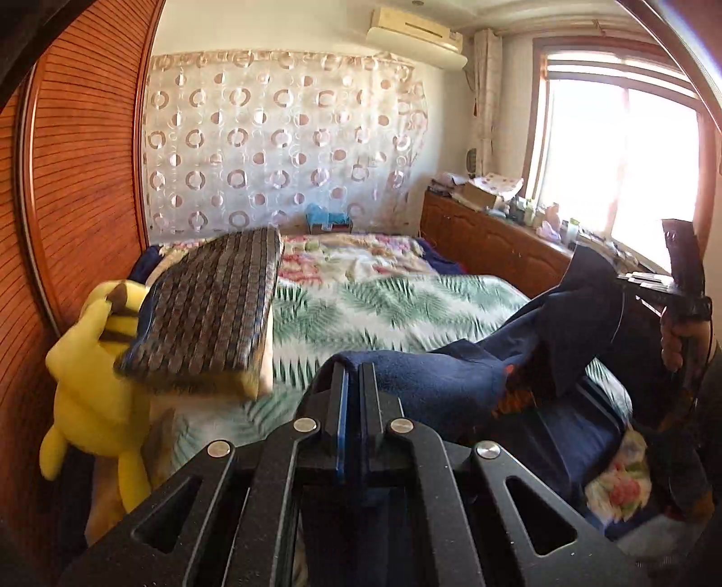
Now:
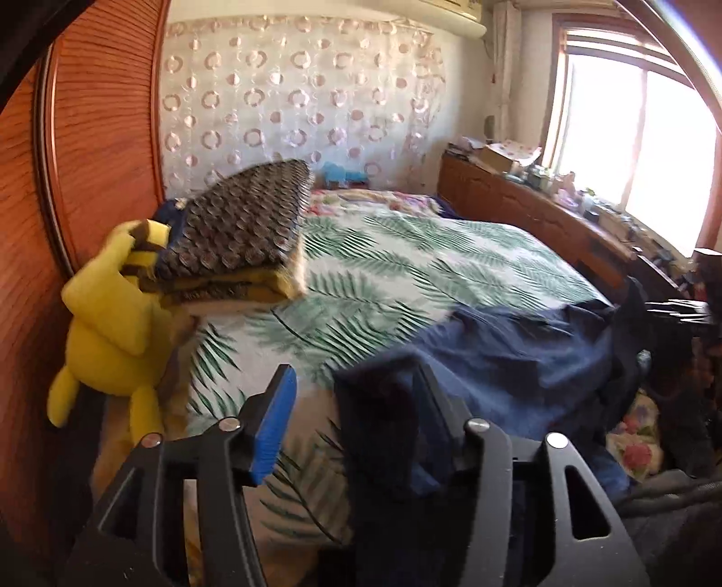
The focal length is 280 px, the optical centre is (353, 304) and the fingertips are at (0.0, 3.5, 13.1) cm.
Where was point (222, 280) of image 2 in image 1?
[189, 380]
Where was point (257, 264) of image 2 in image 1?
[219, 372]
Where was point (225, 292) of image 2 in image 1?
[194, 390]
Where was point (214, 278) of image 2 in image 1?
[181, 379]
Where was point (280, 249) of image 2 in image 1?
[241, 356]
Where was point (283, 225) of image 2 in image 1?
[246, 326]
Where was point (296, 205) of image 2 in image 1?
[261, 295]
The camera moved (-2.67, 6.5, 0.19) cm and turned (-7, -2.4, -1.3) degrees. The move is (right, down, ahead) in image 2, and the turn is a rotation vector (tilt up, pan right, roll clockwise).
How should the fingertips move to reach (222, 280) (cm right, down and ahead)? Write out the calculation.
Same point in image 1: (189, 380)
Lens distortion: too large to triangulate
Depth ~ 24.6 cm
Right of the camera ~ -12.6 cm
Down from the camera ~ -2.3 cm
Offset = (right, down, depth) - fingertips = (-12.6, -2.3, 24.6) - (0.0, 3.5, 13.1) = (-12.6, -5.8, 11.5) cm
Between the fingers? no
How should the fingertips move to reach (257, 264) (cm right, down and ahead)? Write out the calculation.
Same point in image 1: (219, 372)
Lens distortion: too large to triangulate
Depth ~ 24.3 cm
Right of the camera ~ -8.8 cm
Down from the camera ~ -3.6 cm
Offset = (right, down, depth) - fingertips = (-8.8, -3.6, 24.3) - (0.0, 3.5, 13.1) = (-8.8, -7.1, 11.2) cm
Between the fingers? no
